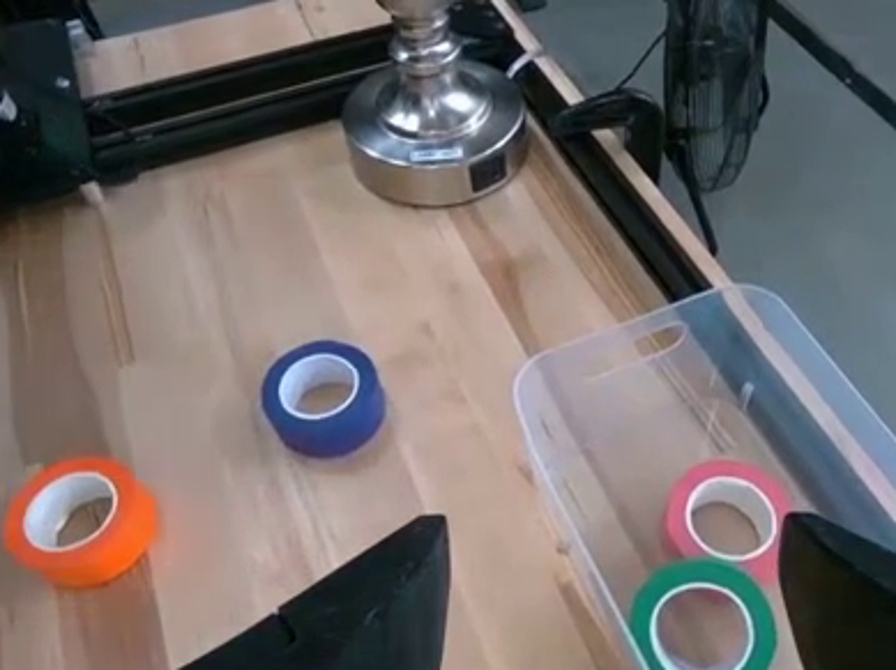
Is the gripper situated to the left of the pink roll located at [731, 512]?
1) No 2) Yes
2

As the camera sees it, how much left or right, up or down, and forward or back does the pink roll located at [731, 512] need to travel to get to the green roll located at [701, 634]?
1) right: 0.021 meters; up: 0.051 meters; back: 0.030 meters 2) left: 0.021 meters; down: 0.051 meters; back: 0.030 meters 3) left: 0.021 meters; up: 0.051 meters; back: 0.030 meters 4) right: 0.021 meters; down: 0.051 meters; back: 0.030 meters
2

